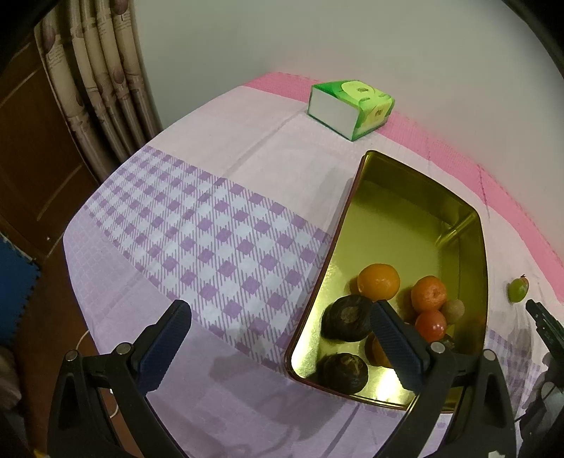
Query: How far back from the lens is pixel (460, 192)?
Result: Close to 27.3 centimeters.
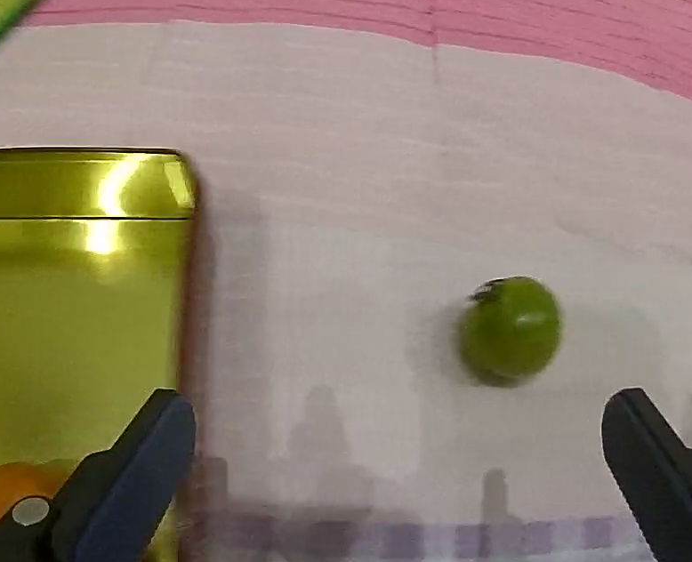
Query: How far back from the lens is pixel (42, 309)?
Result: Close to 19.8 centimeters.
